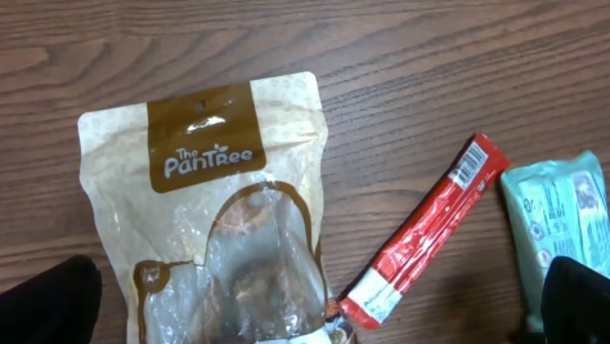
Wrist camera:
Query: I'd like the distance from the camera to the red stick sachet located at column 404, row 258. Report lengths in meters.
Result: I'd estimate 0.286 m.
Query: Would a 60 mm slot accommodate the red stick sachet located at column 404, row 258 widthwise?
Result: Yes.
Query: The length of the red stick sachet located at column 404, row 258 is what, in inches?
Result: I'd say 6.2 in.
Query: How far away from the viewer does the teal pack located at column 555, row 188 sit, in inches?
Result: Its depth is about 11.7 in.
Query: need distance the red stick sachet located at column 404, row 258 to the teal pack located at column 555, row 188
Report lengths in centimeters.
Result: About 12.1 cm.
